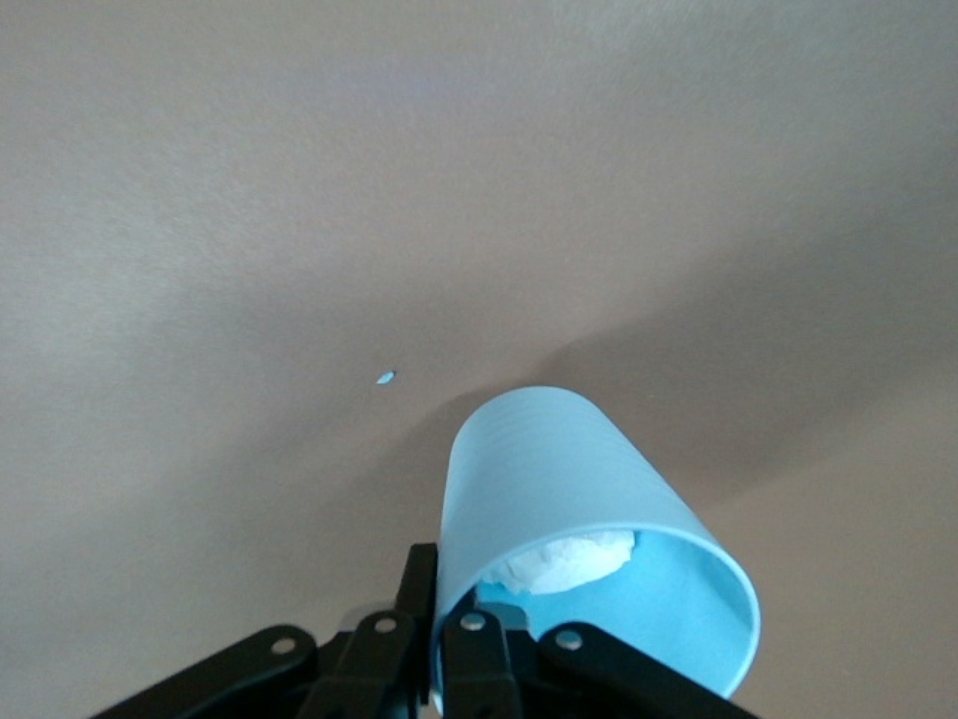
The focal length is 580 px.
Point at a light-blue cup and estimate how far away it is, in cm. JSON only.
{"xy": [544, 471], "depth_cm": 13.5}
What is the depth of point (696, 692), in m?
0.09
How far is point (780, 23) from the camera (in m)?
0.17
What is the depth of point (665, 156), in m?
0.19
